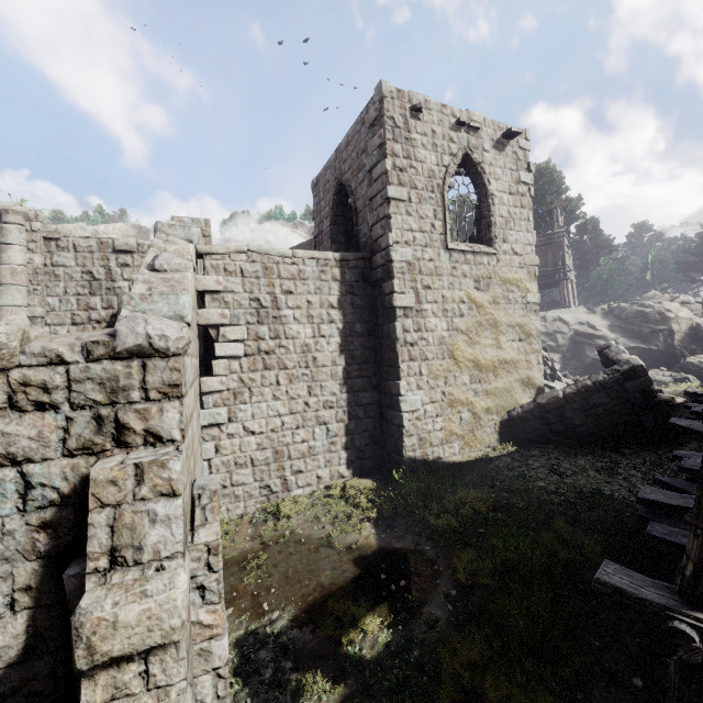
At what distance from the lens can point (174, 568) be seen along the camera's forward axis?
3.18 metres

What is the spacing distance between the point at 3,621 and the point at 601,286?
46.9 meters

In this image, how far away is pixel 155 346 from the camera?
3.78m

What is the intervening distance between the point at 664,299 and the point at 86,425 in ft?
101

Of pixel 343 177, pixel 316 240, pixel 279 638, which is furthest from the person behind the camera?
pixel 316 240

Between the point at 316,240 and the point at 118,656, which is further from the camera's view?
the point at 316,240

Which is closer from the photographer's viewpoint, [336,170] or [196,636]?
[196,636]

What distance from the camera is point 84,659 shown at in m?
2.69

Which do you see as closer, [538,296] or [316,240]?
[538,296]

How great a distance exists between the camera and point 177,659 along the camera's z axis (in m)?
3.01

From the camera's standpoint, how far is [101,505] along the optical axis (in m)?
3.17

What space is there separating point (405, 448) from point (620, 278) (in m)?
40.0

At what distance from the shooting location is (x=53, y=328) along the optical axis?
36.7 feet

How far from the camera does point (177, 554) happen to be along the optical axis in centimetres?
321

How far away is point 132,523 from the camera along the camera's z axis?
10.5 ft

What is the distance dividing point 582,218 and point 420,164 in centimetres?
3614

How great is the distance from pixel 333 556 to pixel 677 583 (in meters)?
5.50

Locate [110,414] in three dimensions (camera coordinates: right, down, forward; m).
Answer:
(-2.53, 0.66, 3.68)

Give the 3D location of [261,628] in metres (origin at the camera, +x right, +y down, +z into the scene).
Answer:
(-1.48, 4.57, 5.80)

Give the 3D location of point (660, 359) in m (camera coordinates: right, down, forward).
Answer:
(19.90, 0.53, 22.62)

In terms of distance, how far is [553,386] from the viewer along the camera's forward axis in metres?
15.0

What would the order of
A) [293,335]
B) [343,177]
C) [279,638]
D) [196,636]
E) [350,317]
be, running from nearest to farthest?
[196,636] < [279,638] < [293,335] < [350,317] < [343,177]

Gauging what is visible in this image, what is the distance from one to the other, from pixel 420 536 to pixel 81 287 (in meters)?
12.6
